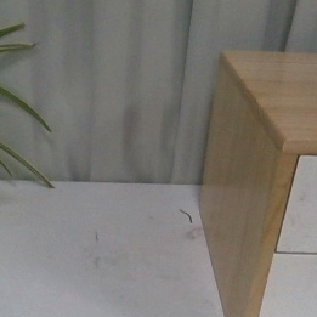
Which is nearer to us in this shot, the spot at pixel (x=190, y=207) or the spot at pixel (x=188, y=264)?
spot at pixel (x=188, y=264)

Say which is nearer to the lens: the spot at pixel (x=147, y=35) or the spot at pixel (x=212, y=295).
spot at pixel (x=212, y=295)

How far apart, point to point, are the spot at pixel (x=218, y=220) and the spot at pixel (x=212, y=295)? Measure in cm. Digits only.
8.0

